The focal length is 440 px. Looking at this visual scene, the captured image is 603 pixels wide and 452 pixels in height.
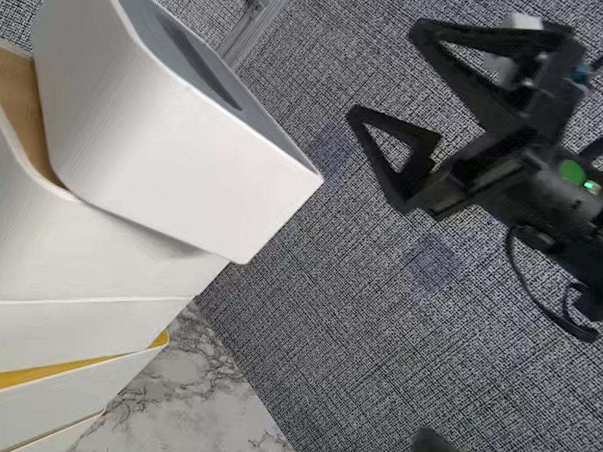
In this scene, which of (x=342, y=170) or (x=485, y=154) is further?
(x=342, y=170)

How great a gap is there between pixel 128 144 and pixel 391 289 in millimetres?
650

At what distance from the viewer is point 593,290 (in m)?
0.34

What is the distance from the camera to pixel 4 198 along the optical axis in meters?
0.14

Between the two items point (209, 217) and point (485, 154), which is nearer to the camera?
point (209, 217)

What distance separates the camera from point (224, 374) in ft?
2.33

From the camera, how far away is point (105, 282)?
20.6 cm

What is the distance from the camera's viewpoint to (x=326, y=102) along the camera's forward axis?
78.8 cm

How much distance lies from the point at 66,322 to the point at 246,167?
0.406ft

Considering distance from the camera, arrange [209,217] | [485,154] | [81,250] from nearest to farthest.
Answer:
[81,250] → [209,217] → [485,154]

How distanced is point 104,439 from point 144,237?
352mm

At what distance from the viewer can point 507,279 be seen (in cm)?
71.6

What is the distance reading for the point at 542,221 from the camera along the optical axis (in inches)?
12.38

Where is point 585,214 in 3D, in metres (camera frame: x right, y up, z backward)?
(0.158, 0.008, -0.306)

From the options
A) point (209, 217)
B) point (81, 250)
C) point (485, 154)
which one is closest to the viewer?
point (81, 250)

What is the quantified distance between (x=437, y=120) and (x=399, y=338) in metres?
0.32

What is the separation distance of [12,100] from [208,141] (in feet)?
0.30

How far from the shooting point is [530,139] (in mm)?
284

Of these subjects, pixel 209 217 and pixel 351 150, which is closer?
pixel 209 217

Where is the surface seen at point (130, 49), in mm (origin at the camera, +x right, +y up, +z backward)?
(-59, 57, -139)

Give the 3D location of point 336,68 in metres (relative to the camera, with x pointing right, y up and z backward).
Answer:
(0.052, 0.257, -0.785)

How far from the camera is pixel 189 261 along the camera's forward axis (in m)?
0.25

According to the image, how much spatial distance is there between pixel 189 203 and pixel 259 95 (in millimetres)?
677
